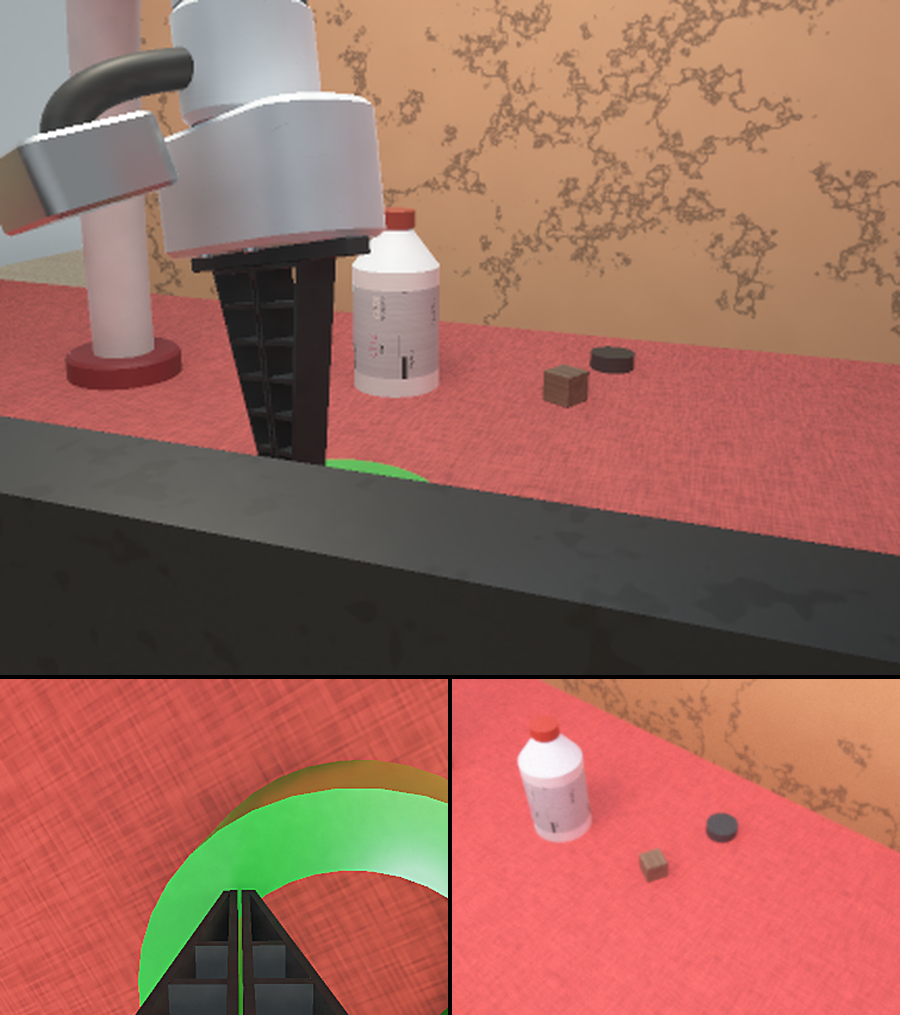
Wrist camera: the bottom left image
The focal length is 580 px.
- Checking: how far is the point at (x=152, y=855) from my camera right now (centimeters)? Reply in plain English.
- The camera sees the point at (x=152, y=855) at a depth of 20.1 centimeters.
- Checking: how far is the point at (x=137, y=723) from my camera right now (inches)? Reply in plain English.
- The distance from the camera to the point at (x=137, y=723) is 7.4 inches.
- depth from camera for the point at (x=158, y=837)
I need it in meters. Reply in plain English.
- The camera sees the point at (x=158, y=837) at a depth of 0.198 meters.
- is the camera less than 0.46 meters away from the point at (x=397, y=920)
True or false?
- True.
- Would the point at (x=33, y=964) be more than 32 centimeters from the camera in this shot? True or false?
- False.
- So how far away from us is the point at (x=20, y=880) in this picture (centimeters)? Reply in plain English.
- The point at (x=20, y=880) sits 21.6 centimeters from the camera.
